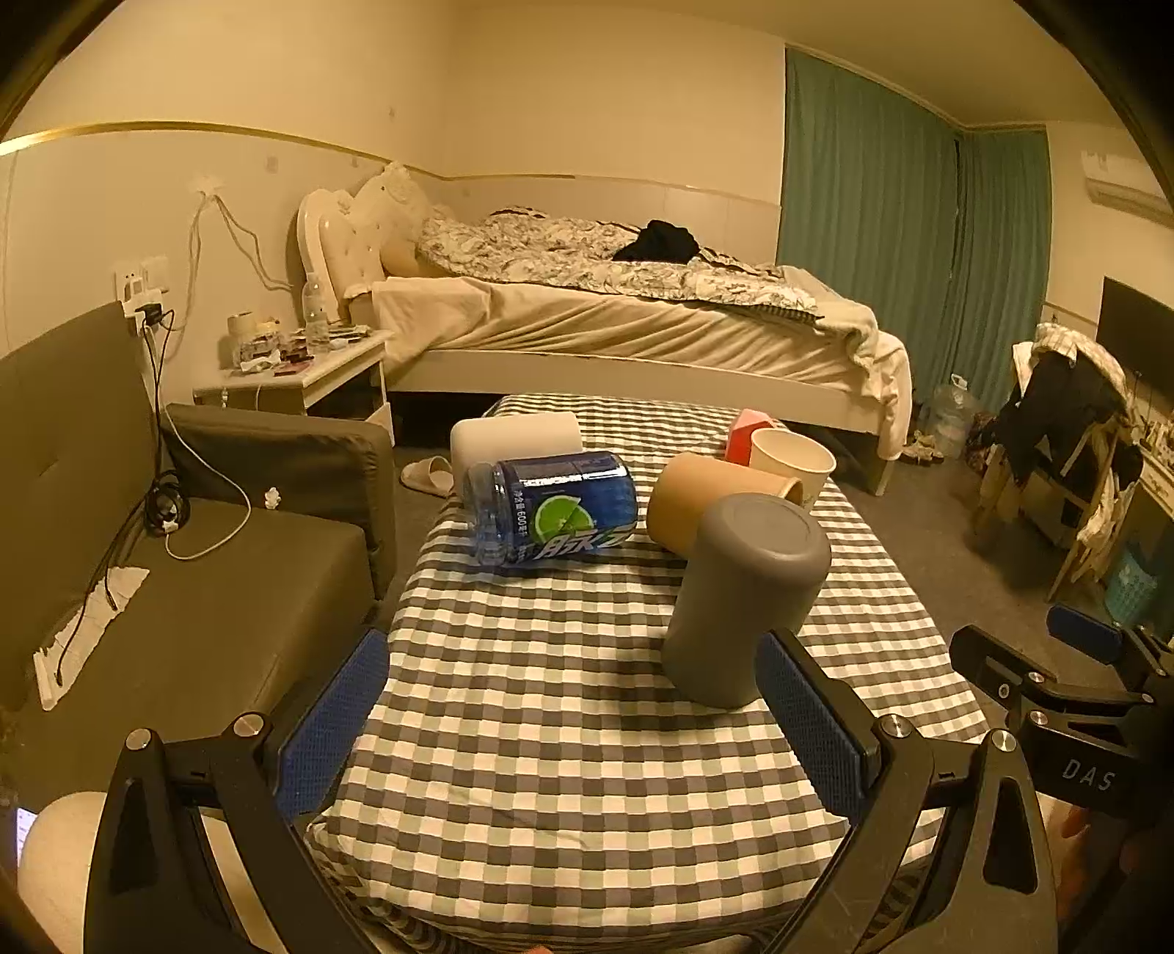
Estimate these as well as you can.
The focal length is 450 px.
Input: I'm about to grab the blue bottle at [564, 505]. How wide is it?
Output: Probably around 6.7 centimetres.
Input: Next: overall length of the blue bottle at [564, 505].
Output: Maybe 11.0 centimetres.
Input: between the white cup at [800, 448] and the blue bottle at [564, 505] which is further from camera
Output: It would be the white cup.
